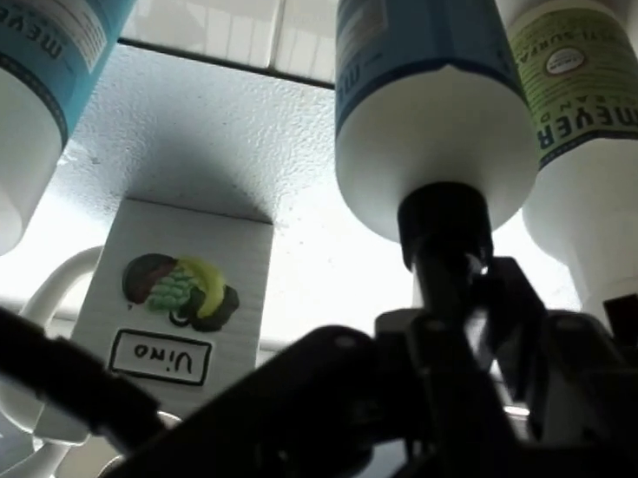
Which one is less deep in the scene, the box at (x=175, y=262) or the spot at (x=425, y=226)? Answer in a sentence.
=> From the camera's viewpoint, the closer of the box at (x=175, y=262) and the spot at (x=425, y=226) is the spot at (x=425, y=226).
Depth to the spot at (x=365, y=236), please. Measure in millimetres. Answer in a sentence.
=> The estimated depth of the spot at (x=365, y=236) from the camera is 468 millimetres.
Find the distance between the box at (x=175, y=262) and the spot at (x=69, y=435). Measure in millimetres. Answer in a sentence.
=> The actual distance between the box at (x=175, y=262) and the spot at (x=69, y=435) is close to 124 millimetres.
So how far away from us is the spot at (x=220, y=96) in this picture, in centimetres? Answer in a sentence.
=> The z-distance from the camera to the spot at (x=220, y=96) is 37.8 centimetres.
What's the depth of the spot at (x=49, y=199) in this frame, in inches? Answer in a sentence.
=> Looking through the camera, the spot at (x=49, y=199) is about 18.1 inches away.
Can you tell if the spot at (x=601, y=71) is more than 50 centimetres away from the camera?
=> no
